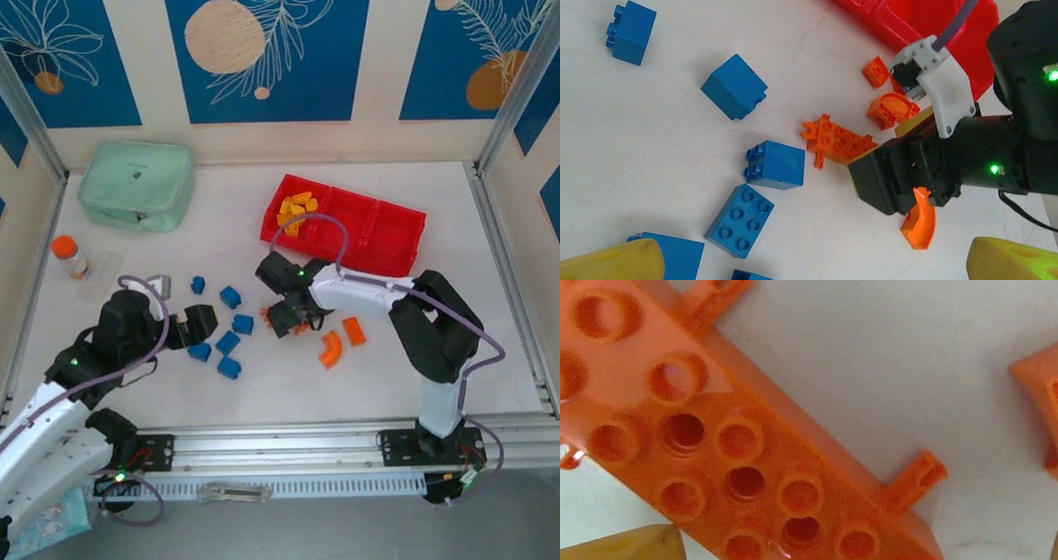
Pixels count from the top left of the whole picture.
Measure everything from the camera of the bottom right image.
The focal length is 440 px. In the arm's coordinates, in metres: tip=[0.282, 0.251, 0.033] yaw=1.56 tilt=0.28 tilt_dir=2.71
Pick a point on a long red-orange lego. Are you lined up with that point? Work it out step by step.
Long red-orange lego: at (732, 482)
Spot straight below the gripper: (868, 548)
Offset right in the picture ≈ -0.028 m
Offset up in the picture ≈ 0.015 m
Picture right, in the arm's axes = (cos(yaw), sin(yaw)) = (cos(1.56), sin(1.56)) = (0.011, 1.000)
Picture up, in the arm's axes = (-sin(yaw), cos(yaw)) = (-1.000, 0.011)
Move = offset right × picture right + offset up × picture up = -0.028 × (0.011, 1.000) + 0.015 × (-1.000, 0.011) = (-0.015, -0.028) m
Goal = tip + move = (0.282, 0.251) + (-0.015, -0.028) = (0.267, 0.223) m
Distance to move = √((-0.015)² + (-0.028)²) = 0.032 m
Lined up (within 0.02 m)? 0.032 ≥ 0.02, so no
